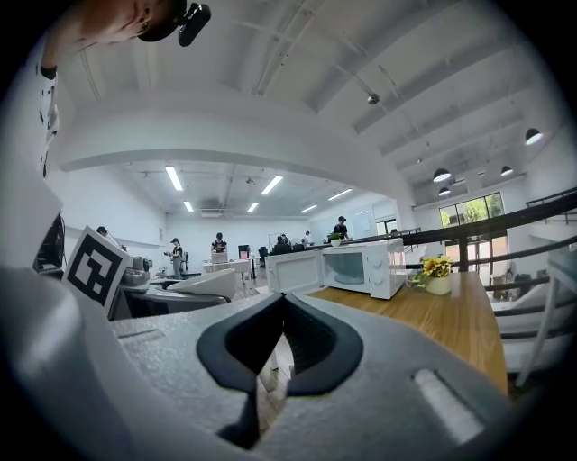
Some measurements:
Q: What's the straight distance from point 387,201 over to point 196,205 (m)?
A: Around 7.398 meters.
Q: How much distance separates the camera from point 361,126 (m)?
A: That's 2.640 meters.
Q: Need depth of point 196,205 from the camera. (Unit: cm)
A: Point 196,205 sits about 504.4 centimeters away.
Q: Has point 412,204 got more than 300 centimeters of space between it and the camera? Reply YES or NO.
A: YES
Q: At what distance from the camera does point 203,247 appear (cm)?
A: 509.5 centimeters, roughly.
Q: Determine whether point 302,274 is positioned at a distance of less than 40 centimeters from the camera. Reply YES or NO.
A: NO
